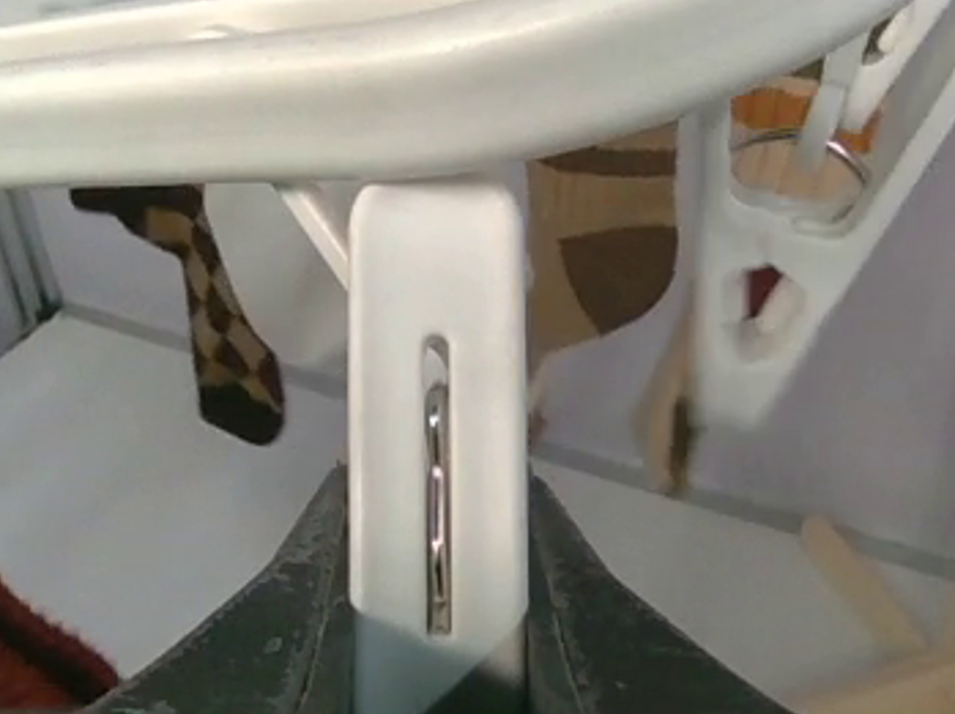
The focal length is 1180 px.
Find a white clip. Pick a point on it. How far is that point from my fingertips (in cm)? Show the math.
Where the fingertips would meet: pixel (443, 493), depth ≈ 14.9 cm
White clip: pixel (433, 233), depth ≈ 10.2 cm
Forward = object depth − fingertip depth = 10.2 − 14.9 = -4.7 cm
Right of the fingertips ≈ 0.0 cm
Down from the fingertips ≈ -2.8 cm
Distance = √(forward² + right² + down²) = √((-4.7)² + 0.0² + (-2.8)²) = 5.5 cm
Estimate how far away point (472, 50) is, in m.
0.097
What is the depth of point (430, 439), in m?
0.102
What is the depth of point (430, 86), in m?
0.098
